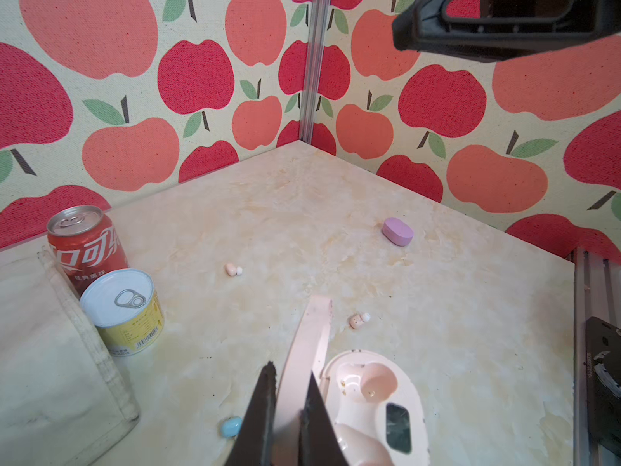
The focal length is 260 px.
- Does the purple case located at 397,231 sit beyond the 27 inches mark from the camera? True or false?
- false
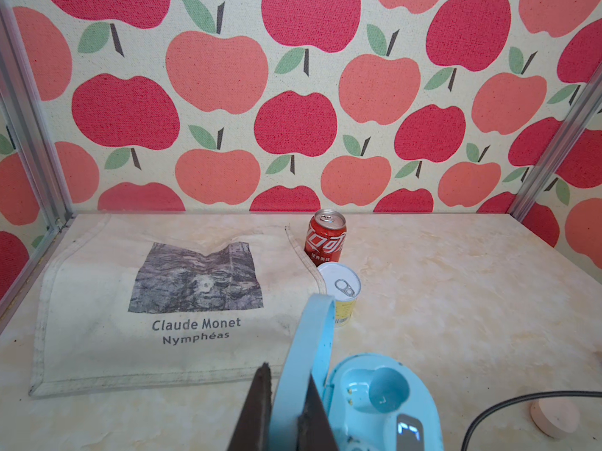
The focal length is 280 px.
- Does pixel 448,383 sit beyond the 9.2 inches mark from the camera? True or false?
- true
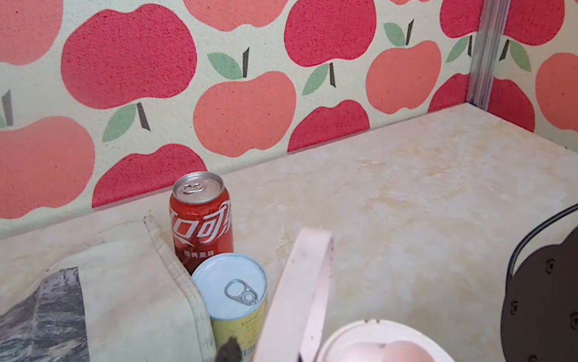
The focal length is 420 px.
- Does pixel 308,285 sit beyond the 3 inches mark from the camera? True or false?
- true
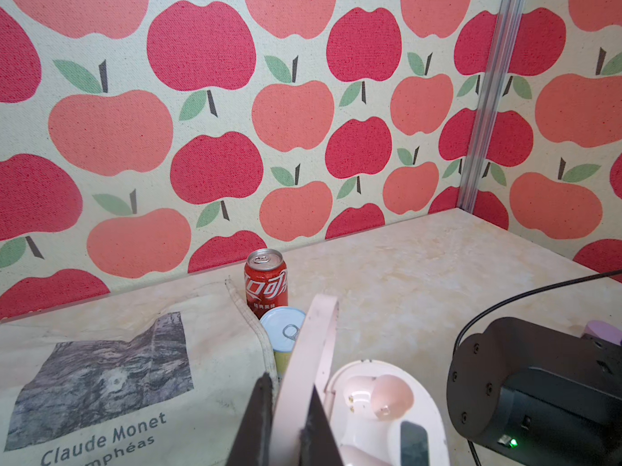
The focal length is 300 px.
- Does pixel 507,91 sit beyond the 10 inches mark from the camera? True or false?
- true
